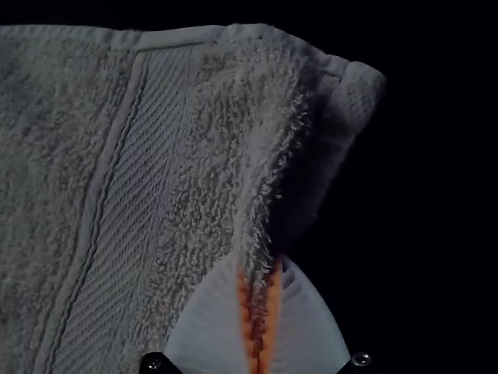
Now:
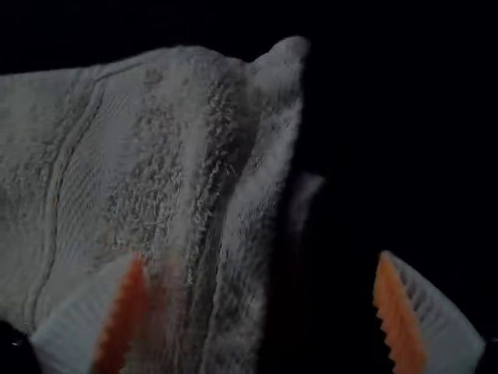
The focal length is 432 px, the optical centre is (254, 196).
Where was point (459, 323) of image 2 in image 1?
on the gripper
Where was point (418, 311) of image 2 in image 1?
on the gripper
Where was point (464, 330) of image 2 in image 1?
on the gripper
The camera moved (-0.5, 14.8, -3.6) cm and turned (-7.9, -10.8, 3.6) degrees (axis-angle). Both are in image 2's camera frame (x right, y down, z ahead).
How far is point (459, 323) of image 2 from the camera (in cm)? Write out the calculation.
Match in image 1: it moves with the camera, so can't triangulate
Depth: about 8.8 cm
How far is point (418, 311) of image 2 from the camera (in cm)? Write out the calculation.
Match in image 1: it moves with the camera, so can't triangulate
Depth: about 9.4 cm
